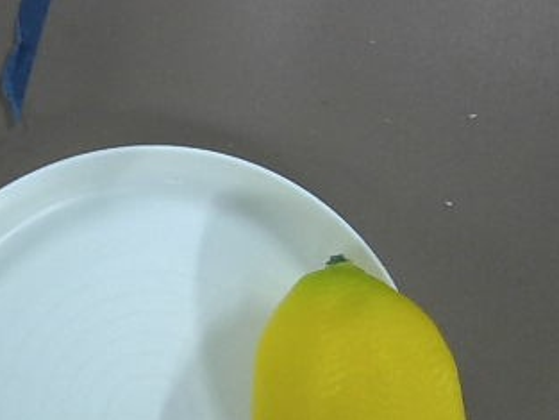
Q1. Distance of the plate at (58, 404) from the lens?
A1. 28 cm

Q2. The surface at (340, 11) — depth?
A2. 32 cm

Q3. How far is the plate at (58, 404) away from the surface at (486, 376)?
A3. 16 cm

